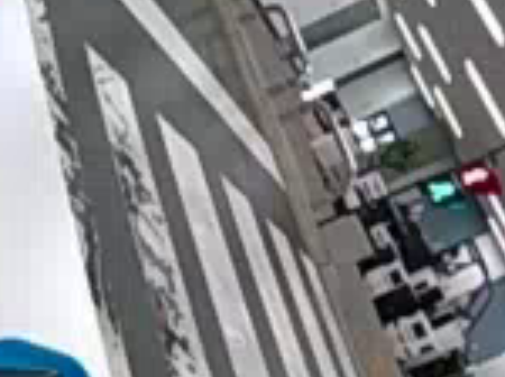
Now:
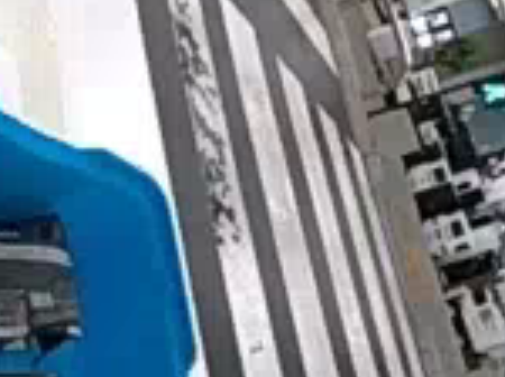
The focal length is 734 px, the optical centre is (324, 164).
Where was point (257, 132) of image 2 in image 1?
[207, 256]
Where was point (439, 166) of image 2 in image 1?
[394, 268]
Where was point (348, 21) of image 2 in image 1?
[290, 133]
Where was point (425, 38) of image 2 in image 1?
[368, 142]
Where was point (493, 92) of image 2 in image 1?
[439, 190]
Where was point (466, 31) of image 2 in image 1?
[407, 133]
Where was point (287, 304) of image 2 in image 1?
out of view
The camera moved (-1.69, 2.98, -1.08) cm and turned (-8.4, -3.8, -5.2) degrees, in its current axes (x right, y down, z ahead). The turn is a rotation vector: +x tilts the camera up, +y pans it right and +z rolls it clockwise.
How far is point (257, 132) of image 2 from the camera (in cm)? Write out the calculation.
Same point in image 1: (207, 256)
Lens distortion: small
Corrected for the turn = (207, 256) rotated by (8.4, 3.8, 5.2) degrees = (254, 139)
Shift in y = 139 - 132 = 7 px, too small to triangulate
Depth by eye ≈ 380.5 cm
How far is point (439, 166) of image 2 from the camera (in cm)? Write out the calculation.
Same point in image 1: (394, 268)
Lens distortion: small
Corrected for the turn = (394, 268) rotated by (8.4, 3.8, 5.2) degrees = (438, 168)
Shift in y = 168 - 166 = 2 px, too small to triangulate
Depth by eye ≈ 774.7 cm
